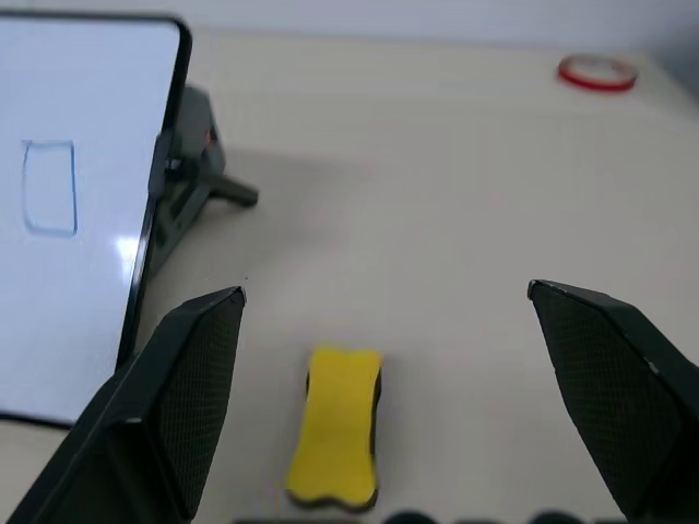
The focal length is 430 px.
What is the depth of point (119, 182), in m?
0.205
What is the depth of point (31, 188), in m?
0.209
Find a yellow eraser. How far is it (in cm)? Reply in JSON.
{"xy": [333, 468], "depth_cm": 17.8}
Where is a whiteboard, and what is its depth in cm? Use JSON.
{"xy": [51, 319], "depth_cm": 20.0}
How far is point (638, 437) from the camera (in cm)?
6.7
